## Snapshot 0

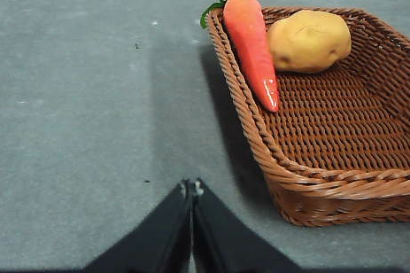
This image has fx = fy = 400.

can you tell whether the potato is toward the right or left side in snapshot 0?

right

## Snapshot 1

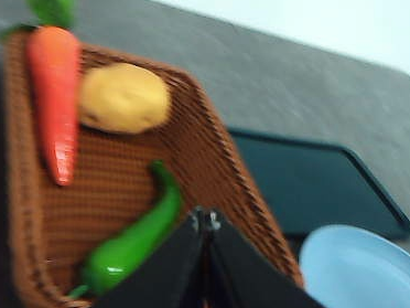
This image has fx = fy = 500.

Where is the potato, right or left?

left

